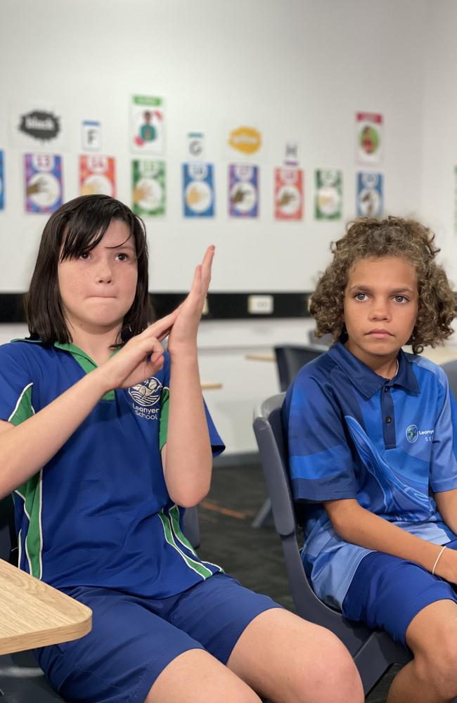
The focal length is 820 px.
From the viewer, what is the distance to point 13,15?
419cm

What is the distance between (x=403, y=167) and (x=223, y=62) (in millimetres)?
1418

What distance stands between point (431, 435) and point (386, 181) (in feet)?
13.2

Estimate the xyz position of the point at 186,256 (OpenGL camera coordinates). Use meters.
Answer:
(-0.24, 0.55, -4.73)

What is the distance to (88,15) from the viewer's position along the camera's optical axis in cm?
438

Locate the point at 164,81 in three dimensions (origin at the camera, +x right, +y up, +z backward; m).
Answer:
(-0.36, 1.53, -4.62)

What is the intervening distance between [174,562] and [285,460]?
1.17 feet

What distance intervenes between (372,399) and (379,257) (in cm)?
29

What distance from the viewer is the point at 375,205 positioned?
5324mm

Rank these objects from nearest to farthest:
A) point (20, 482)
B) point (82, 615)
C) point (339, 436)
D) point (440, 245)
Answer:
point (82, 615)
point (20, 482)
point (339, 436)
point (440, 245)

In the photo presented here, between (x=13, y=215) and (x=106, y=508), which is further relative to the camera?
(x=13, y=215)

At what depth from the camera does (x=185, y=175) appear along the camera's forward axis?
4.73 meters

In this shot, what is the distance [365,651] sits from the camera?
1.40m

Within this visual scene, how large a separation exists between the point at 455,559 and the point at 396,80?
4.47 metres

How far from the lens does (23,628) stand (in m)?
0.72

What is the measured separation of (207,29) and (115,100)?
0.71 meters

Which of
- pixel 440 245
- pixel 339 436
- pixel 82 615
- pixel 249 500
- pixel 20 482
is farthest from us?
pixel 440 245

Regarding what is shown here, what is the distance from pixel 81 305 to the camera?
4.42 ft

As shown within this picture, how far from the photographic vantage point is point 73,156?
174 inches

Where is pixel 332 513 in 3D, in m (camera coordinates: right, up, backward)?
(0.19, -0.30, -1.49)

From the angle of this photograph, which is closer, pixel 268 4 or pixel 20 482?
pixel 20 482

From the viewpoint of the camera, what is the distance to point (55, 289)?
138 centimetres

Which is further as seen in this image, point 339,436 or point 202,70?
point 202,70
